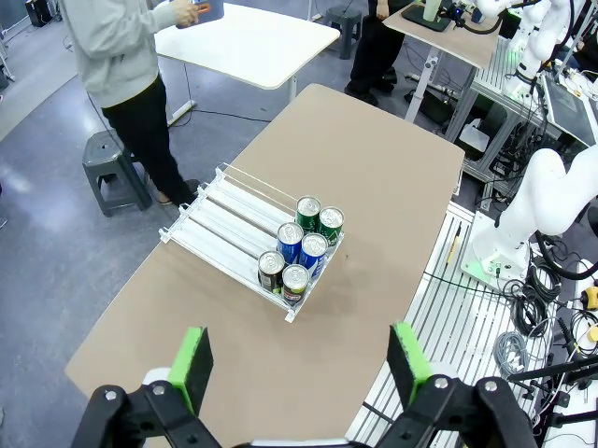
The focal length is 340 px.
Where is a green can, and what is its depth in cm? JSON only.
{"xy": [331, 217], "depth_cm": 68.4}
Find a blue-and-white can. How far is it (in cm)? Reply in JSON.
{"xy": [314, 245], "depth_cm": 65.0}
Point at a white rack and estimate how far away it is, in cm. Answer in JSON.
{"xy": [229, 226], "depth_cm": 81.4}
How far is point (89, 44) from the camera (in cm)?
74.9
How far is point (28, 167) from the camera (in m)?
1.966
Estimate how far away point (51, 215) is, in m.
1.776
